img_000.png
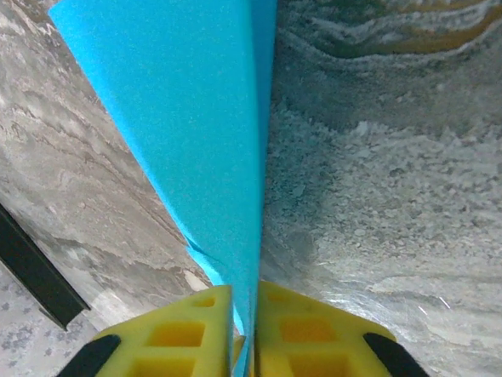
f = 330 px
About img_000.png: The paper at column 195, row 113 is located 5 cm from the end effector's fingertips.
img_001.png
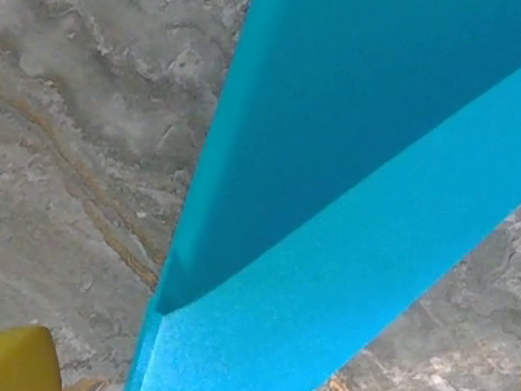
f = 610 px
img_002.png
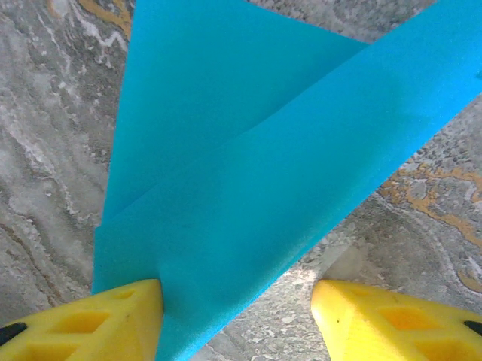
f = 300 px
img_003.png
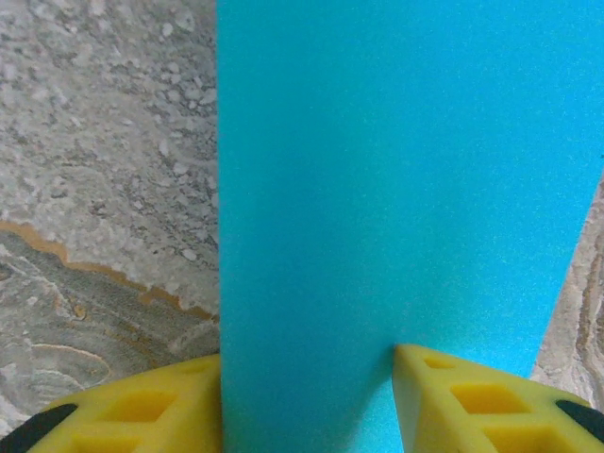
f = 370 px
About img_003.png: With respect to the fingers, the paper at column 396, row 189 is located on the right.
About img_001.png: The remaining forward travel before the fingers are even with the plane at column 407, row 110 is 5 cm.
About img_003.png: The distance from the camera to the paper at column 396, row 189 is 7 cm.
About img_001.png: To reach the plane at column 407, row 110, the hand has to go right.
